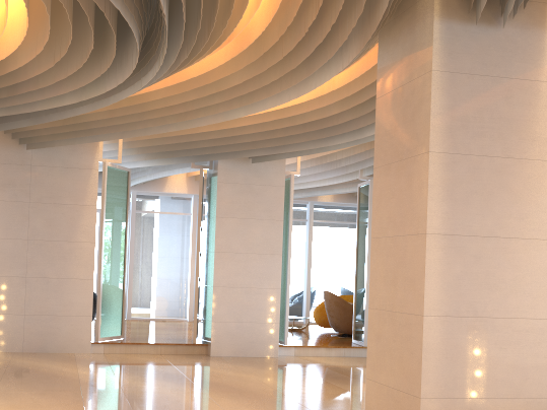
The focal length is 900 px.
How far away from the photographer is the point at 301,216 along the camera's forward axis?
24.5 m

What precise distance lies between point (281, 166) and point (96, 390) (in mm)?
6616

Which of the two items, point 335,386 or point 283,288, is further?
point 283,288

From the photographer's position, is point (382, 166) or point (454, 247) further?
point (382, 166)

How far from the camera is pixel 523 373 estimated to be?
6934mm

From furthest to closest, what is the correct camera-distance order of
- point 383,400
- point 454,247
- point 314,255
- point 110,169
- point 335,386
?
point 314,255, point 110,169, point 335,386, point 383,400, point 454,247

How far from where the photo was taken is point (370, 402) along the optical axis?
777cm

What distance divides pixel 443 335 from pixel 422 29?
2.40 m

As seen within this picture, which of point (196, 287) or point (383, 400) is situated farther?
point (196, 287)

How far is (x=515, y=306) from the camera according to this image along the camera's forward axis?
6.95 meters

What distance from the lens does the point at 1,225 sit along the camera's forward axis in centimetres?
1559

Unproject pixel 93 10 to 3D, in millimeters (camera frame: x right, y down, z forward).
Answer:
(-1634, -1764, 8349)

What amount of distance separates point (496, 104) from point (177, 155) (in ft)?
33.4

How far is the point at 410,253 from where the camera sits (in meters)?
7.10

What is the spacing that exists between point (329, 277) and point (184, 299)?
13.2ft

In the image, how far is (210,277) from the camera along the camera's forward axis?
1641cm

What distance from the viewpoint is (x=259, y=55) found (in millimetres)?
9721

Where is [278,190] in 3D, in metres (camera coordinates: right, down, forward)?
(0.09, -0.26, 16.47)

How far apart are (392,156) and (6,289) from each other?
9.86 metres

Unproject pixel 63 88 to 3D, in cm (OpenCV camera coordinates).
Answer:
(-251, -139, 1093)

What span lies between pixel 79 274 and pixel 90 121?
3.10 metres

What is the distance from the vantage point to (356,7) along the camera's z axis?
7359 mm

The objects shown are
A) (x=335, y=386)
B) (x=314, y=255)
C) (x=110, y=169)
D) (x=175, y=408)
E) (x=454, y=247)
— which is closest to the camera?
(x=454, y=247)
